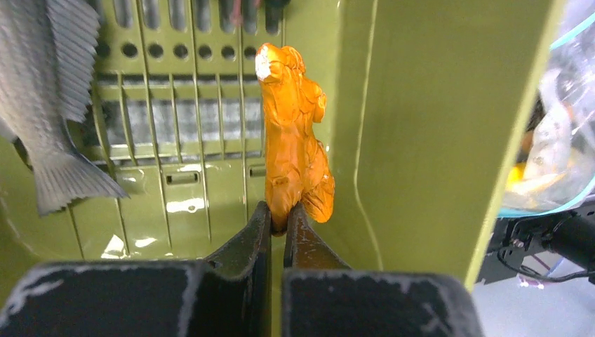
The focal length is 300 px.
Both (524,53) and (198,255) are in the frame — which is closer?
(524,53)

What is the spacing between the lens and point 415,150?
0.17m

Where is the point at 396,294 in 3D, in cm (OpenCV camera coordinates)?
(1.1, 1.3, 3.2)

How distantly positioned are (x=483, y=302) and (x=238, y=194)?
44.3 cm

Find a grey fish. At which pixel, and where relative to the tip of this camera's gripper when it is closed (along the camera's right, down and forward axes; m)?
(49, 91), offset (-0.132, -0.061, 0.017)

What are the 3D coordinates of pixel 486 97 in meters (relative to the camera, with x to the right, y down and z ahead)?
(0.083, -0.032, 0.130)

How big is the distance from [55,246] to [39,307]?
24.6 centimetres

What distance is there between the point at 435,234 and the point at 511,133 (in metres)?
0.07

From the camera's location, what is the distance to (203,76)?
214 millimetres

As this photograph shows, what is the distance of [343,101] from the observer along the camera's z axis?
0.24 m

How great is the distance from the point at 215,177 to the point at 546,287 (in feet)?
1.95

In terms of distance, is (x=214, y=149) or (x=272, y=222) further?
(x=214, y=149)

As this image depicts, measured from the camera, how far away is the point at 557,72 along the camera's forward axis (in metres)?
0.29

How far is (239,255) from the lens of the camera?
0.08m

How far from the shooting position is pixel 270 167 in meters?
0.13

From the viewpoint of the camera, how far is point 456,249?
15.2 centimetres

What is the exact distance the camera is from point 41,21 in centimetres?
15.6

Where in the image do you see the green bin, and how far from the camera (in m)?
[421, 140], 0.168 m

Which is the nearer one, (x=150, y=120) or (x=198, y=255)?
(x=150, y=120)
